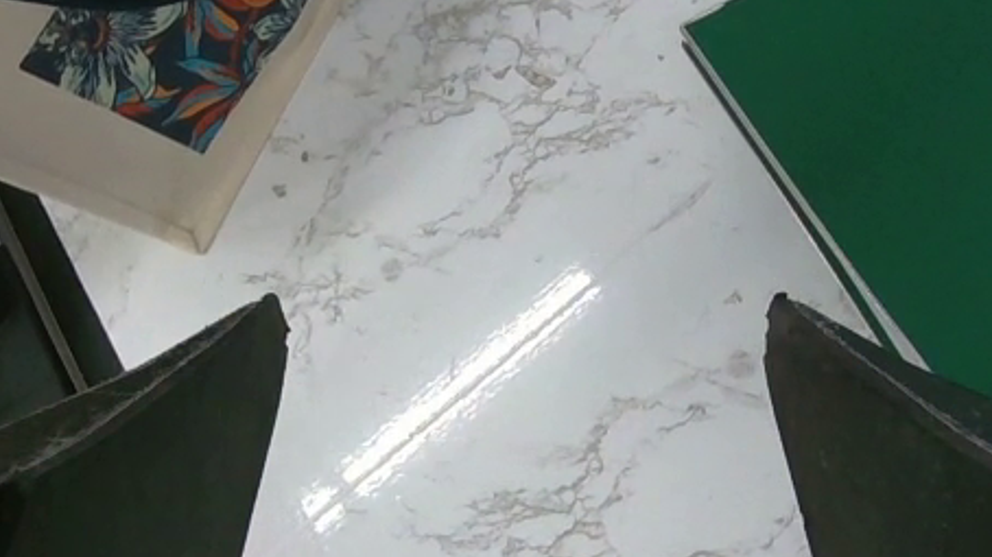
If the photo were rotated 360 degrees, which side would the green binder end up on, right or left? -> Right
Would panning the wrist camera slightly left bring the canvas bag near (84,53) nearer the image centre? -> Yes
